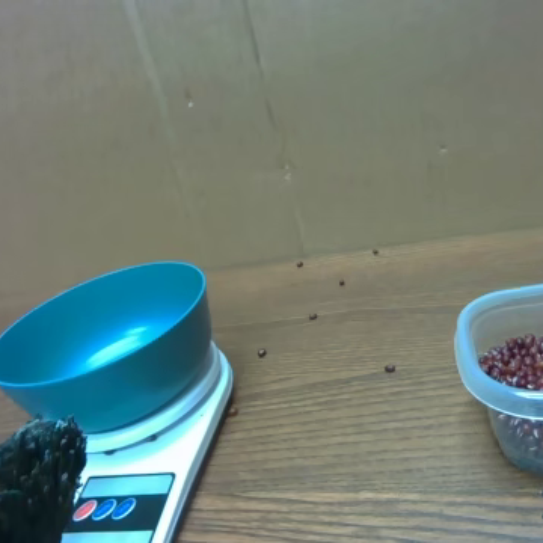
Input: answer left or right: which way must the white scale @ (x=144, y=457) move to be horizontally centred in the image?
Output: right
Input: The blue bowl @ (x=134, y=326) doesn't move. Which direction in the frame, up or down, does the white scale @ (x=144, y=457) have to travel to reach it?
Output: up
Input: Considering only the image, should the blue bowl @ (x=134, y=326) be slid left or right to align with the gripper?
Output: right
